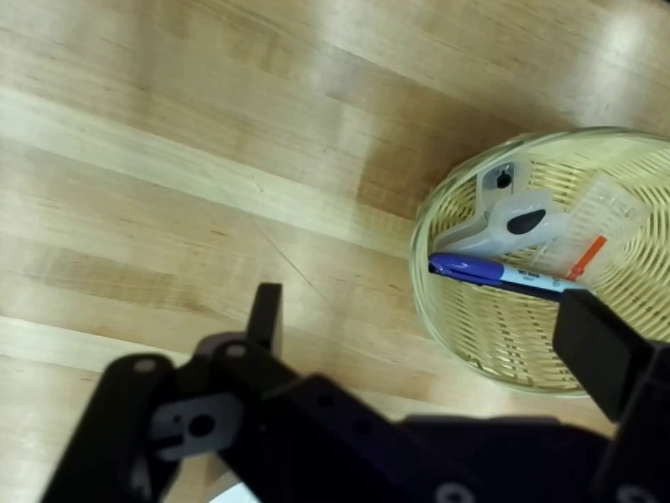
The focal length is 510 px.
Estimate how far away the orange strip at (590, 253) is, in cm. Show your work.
Physical span ≈ 3.7 cm
Edges: (569, 280), (604, 237)
Span in pixels = √((604 − 569)² + (280 − 237)²) = 55 px
Depth = focal length × physical span ÷ span in pixels = 510 × 3.7 ÷ 55 = 34.3 cm
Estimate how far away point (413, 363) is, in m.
0.376
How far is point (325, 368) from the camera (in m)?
0.361
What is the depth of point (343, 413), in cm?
8.9
